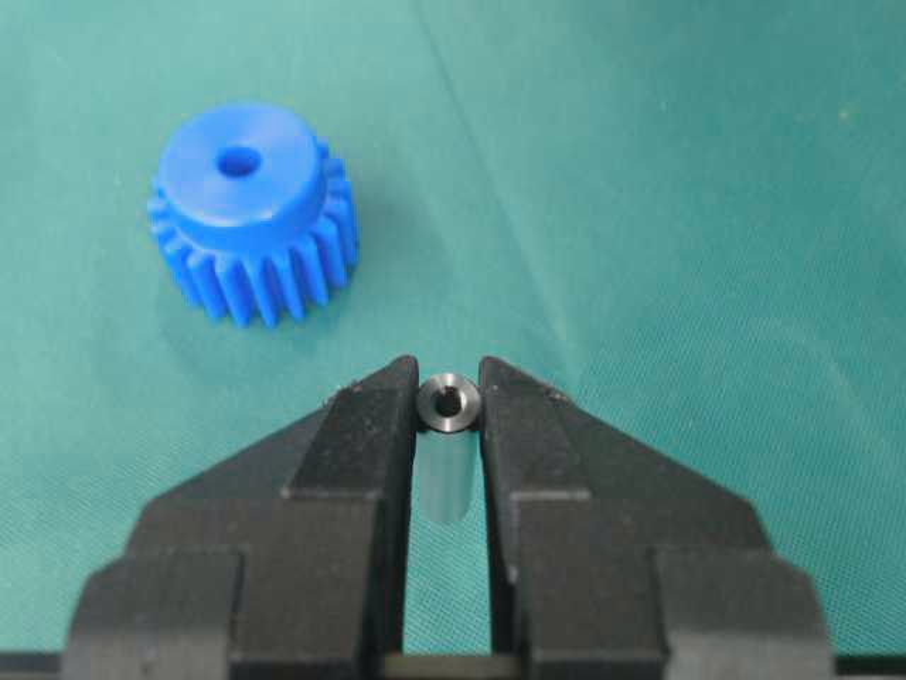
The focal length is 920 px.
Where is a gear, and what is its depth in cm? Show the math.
Location: (249, 206)
Opposite edges: (230, 105), (274, 324)
Apparent span = √((274 - 230)² + (324 - 105)²) = 223 px
True span ≈ 7.1 cm
Distance from the camera = focal length × true span / apparent span = 920 × 7.1 / 223 = 29.3 cm
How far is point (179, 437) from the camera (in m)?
0.283
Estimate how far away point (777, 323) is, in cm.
30.0
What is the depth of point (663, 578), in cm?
8.0
